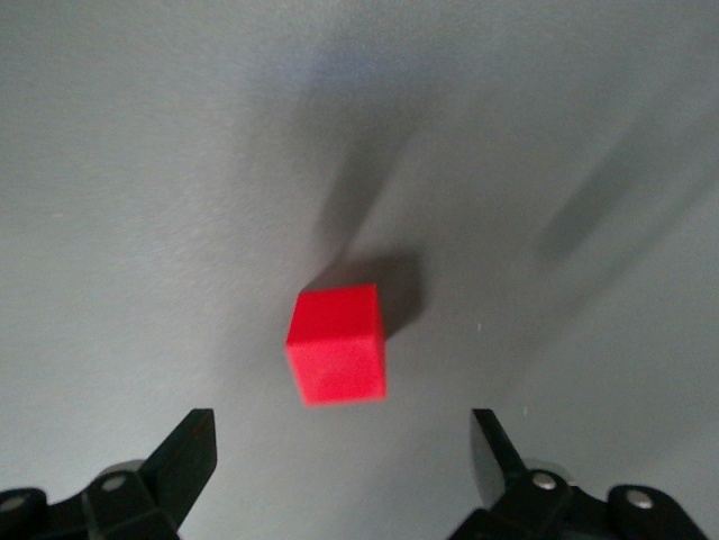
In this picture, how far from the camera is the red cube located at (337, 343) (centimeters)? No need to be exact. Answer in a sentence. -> Relative to the camera, the red cube located at (337, 343) sits at a depth of 16 centimeters.
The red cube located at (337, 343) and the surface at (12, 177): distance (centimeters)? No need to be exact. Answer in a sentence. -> The distance separating the red cube located at (337, 343) and the surface at (12, 177) is roughly 14 centimeters.
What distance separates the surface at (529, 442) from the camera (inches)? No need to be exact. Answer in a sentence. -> The distance between the lens and the surface at (529, 442) is 10 inches.
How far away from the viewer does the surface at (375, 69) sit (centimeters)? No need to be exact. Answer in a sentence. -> The z-distance from the camera to the surface at (375, 69) is 15 centimeters.
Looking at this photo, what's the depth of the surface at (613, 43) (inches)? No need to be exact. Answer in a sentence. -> The surface at (613, 43) sits 5 inches from the camera.
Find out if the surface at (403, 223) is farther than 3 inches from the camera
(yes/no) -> Yes
